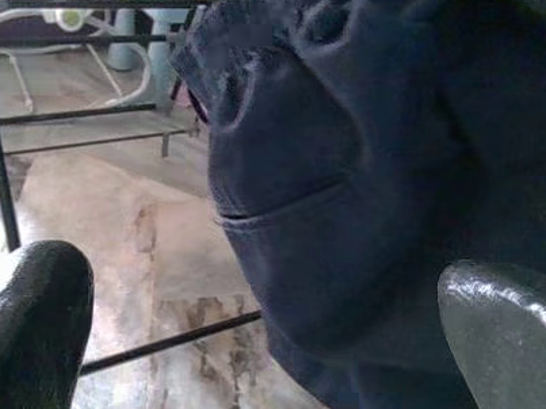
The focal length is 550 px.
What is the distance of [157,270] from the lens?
39.74 inches

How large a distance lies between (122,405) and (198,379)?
12.7 cm

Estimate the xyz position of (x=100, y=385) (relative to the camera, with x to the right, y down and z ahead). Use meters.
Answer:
(-0.266, 0.279, 0.802)

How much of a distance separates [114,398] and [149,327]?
14.7cm

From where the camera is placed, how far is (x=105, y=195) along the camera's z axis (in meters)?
1.14

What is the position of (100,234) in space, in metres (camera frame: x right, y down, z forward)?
(-0.340, 0.060, 1.044)

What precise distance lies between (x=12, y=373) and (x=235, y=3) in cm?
12.3

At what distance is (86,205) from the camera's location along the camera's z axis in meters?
1.10

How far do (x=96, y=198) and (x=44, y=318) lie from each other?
3.628ft

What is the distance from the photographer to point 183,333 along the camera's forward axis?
2.859 ft

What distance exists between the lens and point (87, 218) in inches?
42.20

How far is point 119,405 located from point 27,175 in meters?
0.58

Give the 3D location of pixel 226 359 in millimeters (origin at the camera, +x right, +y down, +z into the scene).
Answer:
(-79, 260, 892)

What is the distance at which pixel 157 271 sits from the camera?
1.01 metres

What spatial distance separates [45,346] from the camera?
0.235ft

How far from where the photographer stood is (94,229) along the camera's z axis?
1.05 m

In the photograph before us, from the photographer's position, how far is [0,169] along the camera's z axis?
647mm
